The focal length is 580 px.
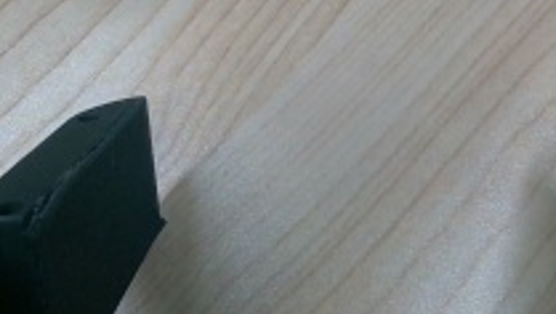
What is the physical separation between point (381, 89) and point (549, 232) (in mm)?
41

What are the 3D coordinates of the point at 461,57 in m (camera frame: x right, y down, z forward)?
(0.038, -0.020, 0.115)

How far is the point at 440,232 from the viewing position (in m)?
0.101

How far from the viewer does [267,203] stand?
0.106 metres

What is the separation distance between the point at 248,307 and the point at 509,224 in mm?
48

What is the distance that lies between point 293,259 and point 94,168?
41 millimetres

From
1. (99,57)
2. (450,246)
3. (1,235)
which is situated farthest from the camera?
(99,57)

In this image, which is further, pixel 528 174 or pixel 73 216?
pixel 528 174

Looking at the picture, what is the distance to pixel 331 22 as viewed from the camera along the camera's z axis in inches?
4.75

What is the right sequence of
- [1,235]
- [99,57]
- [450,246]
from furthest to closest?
[99,57] > [450,246] > [1,235]

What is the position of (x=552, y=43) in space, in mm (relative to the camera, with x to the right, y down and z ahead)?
(57, -23, 114)

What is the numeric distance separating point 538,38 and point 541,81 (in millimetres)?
10

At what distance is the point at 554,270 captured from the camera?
0.097m

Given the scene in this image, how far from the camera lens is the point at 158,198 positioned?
0.109m

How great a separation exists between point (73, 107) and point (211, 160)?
3.1cm

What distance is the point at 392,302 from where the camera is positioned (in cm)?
9.7

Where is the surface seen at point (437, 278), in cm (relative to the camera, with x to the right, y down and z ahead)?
(2.8, 2.1, 9.8)

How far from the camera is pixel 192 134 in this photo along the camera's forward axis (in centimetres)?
11.3

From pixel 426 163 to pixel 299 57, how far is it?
0.034 meters

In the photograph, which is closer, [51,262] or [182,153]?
[51,262]

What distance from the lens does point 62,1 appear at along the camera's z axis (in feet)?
0.420

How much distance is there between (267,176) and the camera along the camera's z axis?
0.108 metres

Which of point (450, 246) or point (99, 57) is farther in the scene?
point (99, 57)
